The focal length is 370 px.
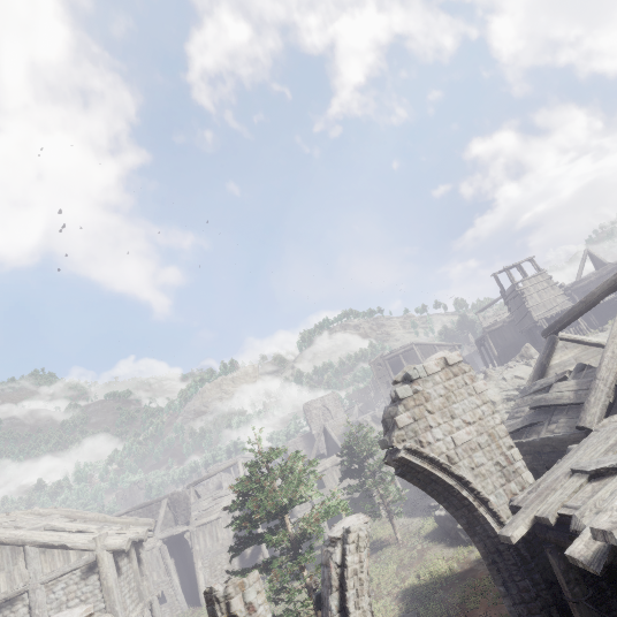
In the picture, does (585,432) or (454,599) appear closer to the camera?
(585,432)

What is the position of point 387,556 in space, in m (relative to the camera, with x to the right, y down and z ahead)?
(4.78, 14.85, 21.66)

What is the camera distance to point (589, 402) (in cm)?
823

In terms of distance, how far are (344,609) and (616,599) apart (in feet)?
21.1

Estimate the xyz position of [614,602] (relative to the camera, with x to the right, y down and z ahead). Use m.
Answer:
(6.72, 6.47, 7.66)

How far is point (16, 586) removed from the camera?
47.1 ft

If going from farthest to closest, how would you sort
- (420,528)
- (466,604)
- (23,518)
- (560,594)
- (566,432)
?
(420,528), (23,518), (466,604), (566,432), (560,594)

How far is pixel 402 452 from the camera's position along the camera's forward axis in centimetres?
809

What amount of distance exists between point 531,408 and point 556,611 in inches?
203

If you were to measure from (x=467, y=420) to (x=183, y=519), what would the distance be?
4463 centimetres

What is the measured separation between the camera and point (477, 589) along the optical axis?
14.4 meters

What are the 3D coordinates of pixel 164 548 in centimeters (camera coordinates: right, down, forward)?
(-1124, 1900, 2969)

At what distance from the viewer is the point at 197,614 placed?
26861mm

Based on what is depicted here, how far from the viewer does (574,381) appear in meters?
9.91

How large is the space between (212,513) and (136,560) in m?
14.6

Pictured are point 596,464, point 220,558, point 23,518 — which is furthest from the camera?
point 220,558

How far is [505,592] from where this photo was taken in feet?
25.0

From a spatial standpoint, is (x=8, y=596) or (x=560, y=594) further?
(x=8, y=596)

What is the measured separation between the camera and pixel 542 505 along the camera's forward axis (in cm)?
628

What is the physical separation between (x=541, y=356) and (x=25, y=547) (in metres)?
21.5

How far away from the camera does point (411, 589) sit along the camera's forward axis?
16424 mm

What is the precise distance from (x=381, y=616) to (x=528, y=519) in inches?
519

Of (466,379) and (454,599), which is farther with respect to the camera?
(454,599)
